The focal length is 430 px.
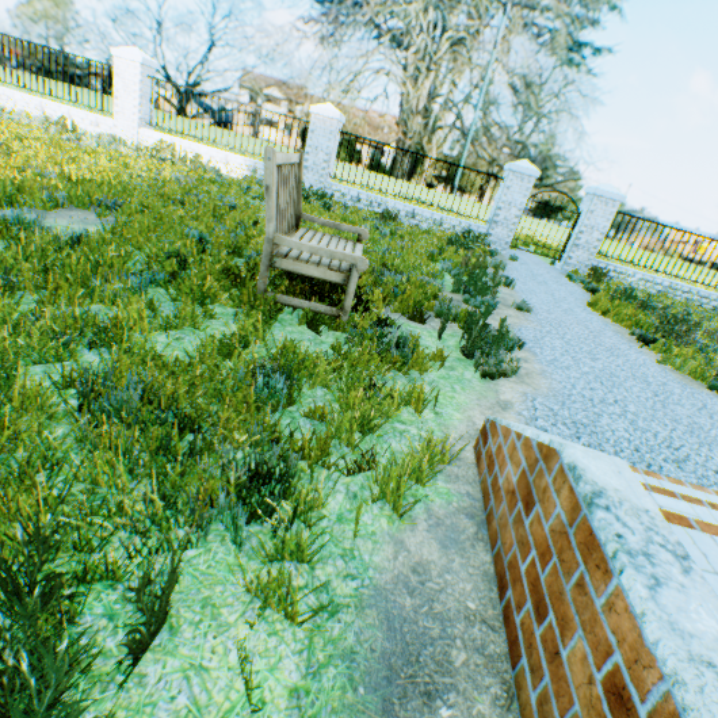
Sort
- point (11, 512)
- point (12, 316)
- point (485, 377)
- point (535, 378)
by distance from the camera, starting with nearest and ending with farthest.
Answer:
1. point (11, 512)
2. point (12, 316)
3. point (485, 377)
4. point (535, 378)

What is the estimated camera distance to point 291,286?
4.49 m

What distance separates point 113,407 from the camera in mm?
2136

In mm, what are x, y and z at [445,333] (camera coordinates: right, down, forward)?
(984, -288, 4877)

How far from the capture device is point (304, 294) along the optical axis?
15.4 feet

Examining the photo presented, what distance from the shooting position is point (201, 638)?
1.48 metres

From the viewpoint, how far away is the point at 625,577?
1150mm

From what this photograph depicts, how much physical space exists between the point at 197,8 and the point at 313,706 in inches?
2608

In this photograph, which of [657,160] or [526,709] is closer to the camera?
[526,709]

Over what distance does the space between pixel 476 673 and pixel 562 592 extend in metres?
0.48

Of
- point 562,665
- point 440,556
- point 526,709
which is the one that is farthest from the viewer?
point 440,556

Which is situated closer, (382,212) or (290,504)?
(290,504)

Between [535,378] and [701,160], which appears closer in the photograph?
[535,378]

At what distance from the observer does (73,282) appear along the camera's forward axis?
357 cm

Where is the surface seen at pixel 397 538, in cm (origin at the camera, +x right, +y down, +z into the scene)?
(19, 85, 206)

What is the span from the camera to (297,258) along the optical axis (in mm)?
3977

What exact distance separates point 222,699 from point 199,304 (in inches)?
123

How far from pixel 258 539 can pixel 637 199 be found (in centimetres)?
7135

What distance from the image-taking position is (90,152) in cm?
915

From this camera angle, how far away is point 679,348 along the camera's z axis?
668cm

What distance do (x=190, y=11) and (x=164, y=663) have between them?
216 ft

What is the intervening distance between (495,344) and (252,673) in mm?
3712

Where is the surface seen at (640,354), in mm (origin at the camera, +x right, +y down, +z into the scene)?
(4037, -72, 6068)
